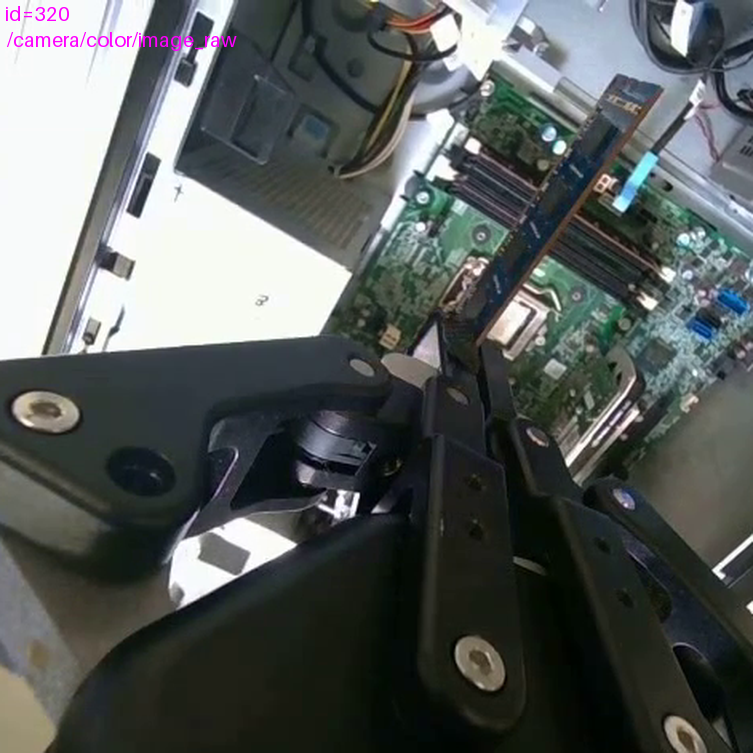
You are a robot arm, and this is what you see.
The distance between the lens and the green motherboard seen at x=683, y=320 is 42 centimeters.
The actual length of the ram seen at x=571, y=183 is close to 7 centimeters.
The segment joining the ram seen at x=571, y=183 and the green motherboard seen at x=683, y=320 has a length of 30 centimeters.
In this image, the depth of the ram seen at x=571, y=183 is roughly 16 centimeters.
